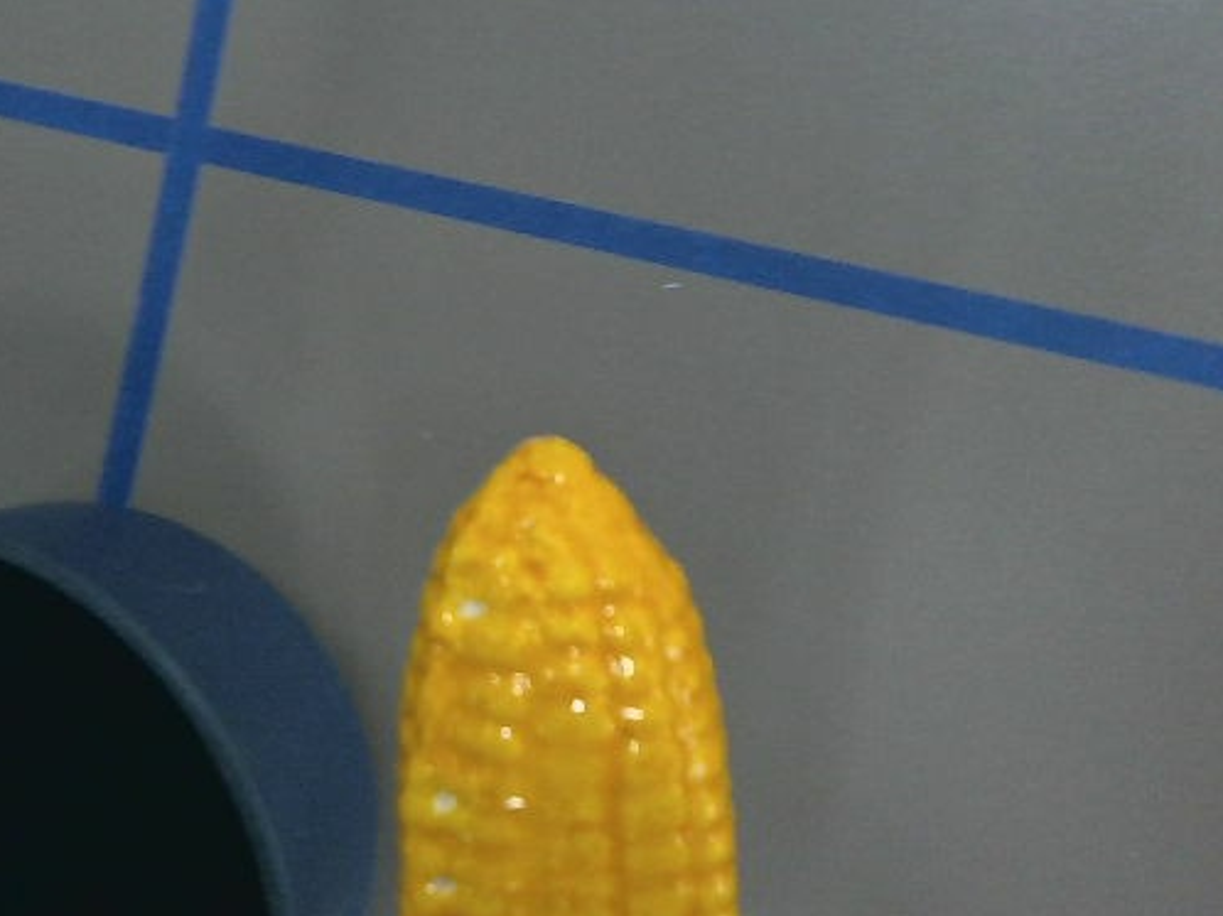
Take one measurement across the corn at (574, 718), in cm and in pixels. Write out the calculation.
True size ≈ 5.1 cm
Edge pixels: (402, 721), (721, 717)
Apparent size = √((721 - 402)² + (721 - 717)²) = 319 px
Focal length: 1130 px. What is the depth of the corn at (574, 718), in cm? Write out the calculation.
Distance from the camera = focal length · true size / apparent size = 1130 · 5.1 / 319 = 18.1 cm
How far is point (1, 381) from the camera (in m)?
0.32
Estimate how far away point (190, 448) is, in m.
0.31
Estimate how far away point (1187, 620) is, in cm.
26.0
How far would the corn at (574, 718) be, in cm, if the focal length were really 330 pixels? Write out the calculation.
Distance from the camera = focal length · true size / apparent size = 330 · 5.1 / 319 = 5.3 cm
